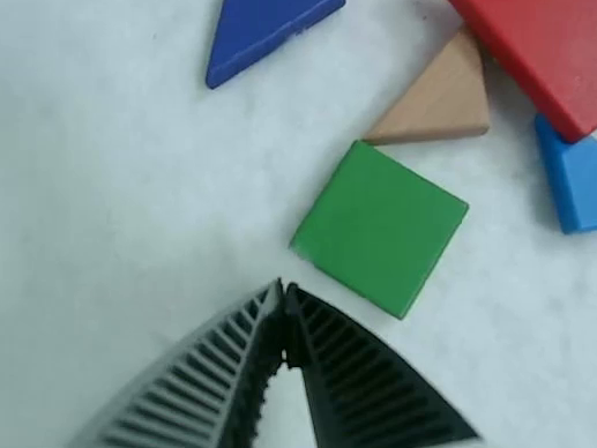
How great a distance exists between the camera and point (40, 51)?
0.481 ft

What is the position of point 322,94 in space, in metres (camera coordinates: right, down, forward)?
(0.006, -0.035, 0.138)

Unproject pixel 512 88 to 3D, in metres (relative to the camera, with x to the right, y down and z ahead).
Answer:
(0.056, -0.036, 0.135)

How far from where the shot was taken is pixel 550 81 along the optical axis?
0.394 ft

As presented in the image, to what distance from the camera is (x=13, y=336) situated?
137 millimetres

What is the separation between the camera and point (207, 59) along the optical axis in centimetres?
14.2

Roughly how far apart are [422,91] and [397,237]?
0.039 metres

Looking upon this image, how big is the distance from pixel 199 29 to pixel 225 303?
75mm

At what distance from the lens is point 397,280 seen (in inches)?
4.95

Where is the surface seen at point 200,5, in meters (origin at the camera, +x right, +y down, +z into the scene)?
(-0.027, -0.061, 0.144)

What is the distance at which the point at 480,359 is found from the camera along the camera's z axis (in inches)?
5.03

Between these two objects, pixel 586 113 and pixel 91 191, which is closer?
pixel 586 113

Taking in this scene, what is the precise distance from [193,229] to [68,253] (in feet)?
0.109

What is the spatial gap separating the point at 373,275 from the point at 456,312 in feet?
0.077

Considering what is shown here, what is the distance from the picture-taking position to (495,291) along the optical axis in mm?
130

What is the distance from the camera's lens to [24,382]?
0.136m

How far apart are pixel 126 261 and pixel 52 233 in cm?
2.1

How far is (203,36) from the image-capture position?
14.3 centimetres

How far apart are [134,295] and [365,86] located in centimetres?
8.1
